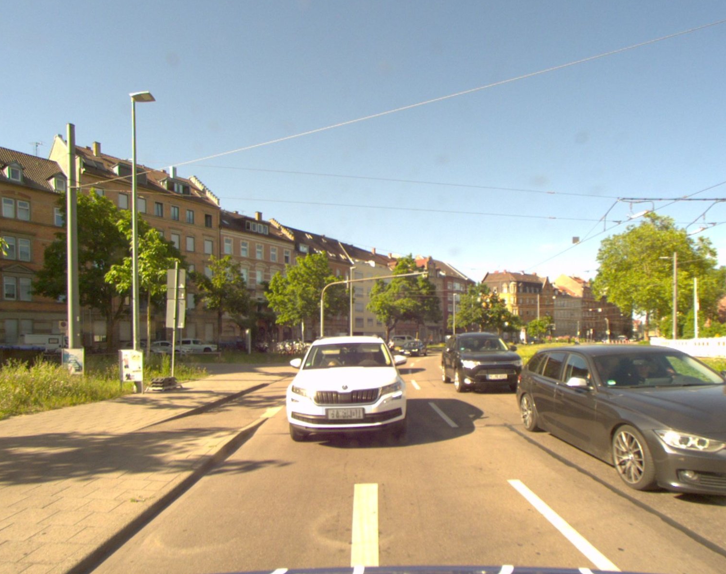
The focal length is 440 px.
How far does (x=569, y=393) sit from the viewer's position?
16.8 ft

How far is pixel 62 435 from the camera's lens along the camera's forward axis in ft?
23.9

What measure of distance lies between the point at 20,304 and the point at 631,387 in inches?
1905

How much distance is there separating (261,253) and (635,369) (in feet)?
198

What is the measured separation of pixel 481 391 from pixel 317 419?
27.1 ft

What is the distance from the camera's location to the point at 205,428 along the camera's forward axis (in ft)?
27.4

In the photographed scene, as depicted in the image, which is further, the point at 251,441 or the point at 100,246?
the point at 100,246

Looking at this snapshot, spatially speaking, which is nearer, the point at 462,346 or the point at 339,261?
the point at 462,346

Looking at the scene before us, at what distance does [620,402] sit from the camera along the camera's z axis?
4.91m

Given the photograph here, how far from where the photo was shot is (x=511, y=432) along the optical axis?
745 centimetres

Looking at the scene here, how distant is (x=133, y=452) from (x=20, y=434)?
2.60m

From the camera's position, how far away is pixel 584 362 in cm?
579

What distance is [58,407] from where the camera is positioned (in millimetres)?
9518

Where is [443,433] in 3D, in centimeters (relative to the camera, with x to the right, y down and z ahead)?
(144, 261, 751)

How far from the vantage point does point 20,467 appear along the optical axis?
5.41 meters

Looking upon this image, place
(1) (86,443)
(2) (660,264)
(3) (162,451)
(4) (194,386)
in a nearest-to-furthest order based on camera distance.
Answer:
(3) (162,451), (1) (86,443), (4) (194,386), (2) (660,264)

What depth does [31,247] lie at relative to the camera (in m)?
41.2

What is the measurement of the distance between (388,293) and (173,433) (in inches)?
2012

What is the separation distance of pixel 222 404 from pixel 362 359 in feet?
18.1

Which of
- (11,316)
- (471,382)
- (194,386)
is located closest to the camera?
(471,382)

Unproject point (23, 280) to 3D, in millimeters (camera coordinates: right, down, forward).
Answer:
(-30930, -372, 40421)

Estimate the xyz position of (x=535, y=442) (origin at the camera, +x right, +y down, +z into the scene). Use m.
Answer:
(2.72, 2.45, 6.64)

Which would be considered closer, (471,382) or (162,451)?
(162,451)
